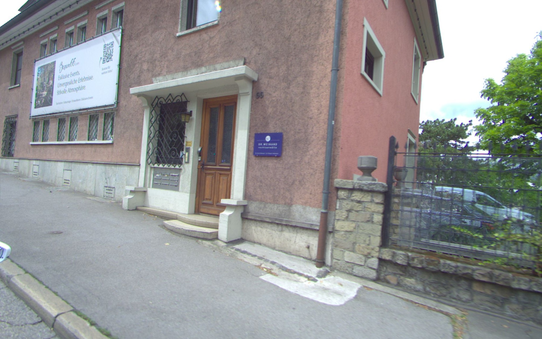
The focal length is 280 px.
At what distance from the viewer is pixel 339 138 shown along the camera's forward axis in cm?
439

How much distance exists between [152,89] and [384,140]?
541 centimetres

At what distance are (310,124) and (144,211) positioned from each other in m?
4.46

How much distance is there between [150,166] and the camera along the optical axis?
6.87 m

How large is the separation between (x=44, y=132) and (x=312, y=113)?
423 inches

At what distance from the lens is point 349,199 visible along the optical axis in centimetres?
422

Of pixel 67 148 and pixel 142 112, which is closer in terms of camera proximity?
pixel 142 112

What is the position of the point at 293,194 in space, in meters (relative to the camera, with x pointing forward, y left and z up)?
(4.77, -0.36, -0.29)

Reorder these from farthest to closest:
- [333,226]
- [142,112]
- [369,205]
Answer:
[142,112] > [333,226] > [369,205]

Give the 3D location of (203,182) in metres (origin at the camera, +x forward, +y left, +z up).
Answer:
(6.18, 1.52, -0.11)

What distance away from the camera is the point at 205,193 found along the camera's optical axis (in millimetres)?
6126

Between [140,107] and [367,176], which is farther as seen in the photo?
[140,107]

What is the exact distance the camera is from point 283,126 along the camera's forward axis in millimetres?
4939

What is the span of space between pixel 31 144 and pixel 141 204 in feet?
24.3

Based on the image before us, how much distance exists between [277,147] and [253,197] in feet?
3.28

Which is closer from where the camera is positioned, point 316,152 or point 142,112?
point 316,152

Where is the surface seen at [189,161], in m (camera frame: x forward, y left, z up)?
(6.10, 1.82, 0.32)

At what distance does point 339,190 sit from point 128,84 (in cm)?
650

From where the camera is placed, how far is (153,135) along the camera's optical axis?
272 inches

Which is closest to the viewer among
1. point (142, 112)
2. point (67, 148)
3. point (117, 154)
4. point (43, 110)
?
point (142, 112)

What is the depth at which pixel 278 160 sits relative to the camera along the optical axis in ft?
16.3

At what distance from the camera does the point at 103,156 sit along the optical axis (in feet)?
26.4

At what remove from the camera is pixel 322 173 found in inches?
177
